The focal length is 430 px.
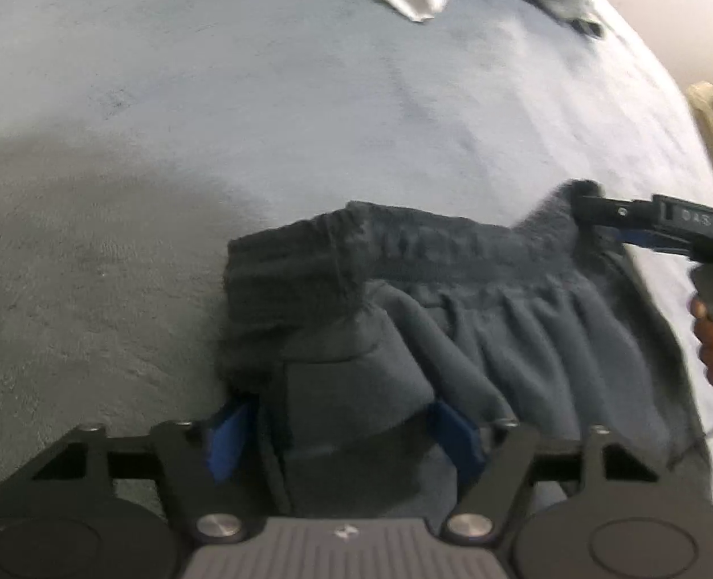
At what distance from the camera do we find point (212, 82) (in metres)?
0.21

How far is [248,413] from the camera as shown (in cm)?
13.7

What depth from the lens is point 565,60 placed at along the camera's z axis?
0.45 metres

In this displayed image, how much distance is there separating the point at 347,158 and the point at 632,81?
721 mm

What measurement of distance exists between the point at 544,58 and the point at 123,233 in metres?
0.47

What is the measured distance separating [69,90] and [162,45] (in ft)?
0.20

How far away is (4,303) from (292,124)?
0.556ft

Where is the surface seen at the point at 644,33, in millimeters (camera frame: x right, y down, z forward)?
(1462, -1301, 1505)

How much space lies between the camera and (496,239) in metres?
0.23

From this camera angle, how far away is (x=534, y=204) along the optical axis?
29.9 cm

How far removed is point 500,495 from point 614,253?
1.054 feet

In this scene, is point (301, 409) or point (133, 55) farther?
point (133, 55)

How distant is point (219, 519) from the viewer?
0.06 m

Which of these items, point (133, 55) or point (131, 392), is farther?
point (133, 55)

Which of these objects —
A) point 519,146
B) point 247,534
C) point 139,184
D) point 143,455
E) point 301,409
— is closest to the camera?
point 247,534

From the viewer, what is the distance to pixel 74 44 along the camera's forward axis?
0.568 feet

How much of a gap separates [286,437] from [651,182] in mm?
564

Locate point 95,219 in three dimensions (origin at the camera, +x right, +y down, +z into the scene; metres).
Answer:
(-0.112, -0.031, 0.159)

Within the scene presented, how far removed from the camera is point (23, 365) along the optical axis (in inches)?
5.05

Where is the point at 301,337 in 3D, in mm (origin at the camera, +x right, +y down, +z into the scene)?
(-18, 15, 136)

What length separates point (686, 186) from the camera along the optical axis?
1.886ft

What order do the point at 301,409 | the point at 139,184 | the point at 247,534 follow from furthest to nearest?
the point at 139,184, the point at 301,409, the point at 247,534
